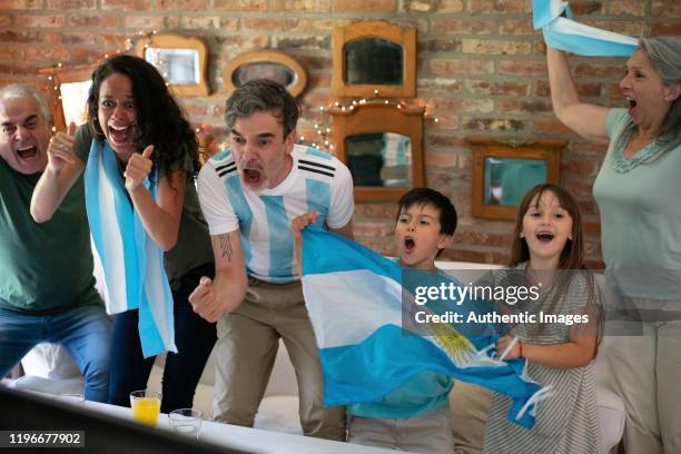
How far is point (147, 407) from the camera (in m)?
1.812
